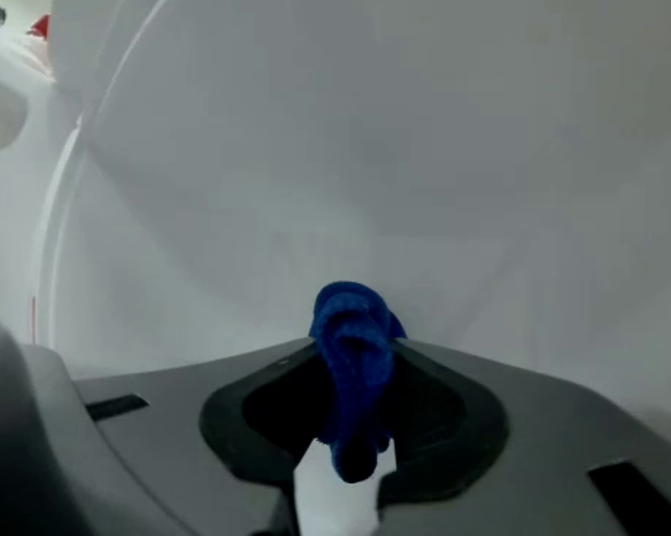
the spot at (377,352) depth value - 9.5 centimeters
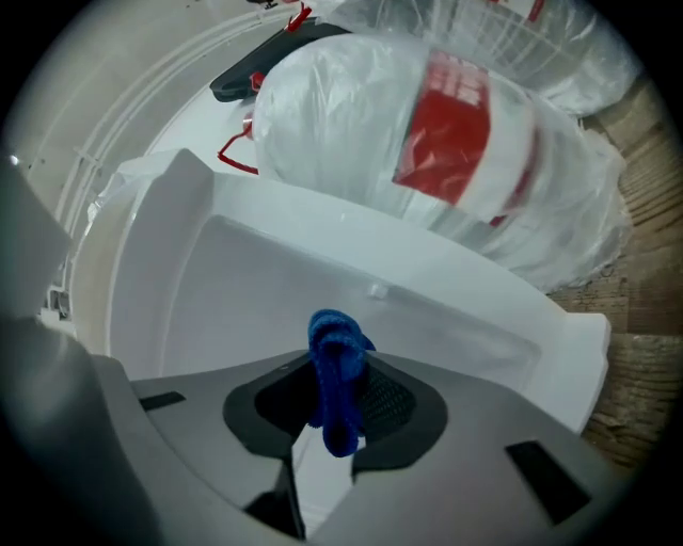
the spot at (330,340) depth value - 9.6 centimeters
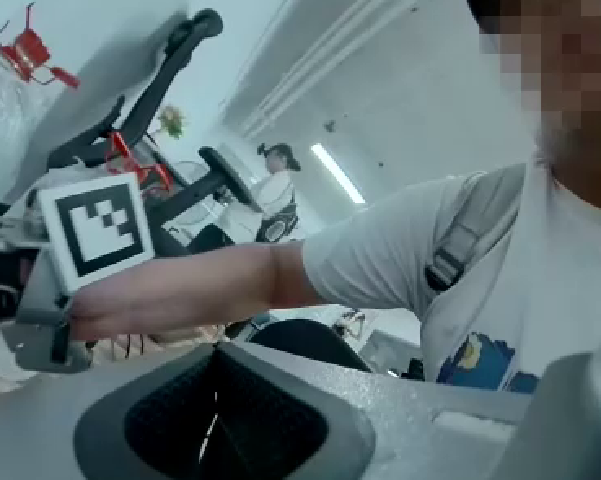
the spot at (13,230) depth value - 8.9 centimeters
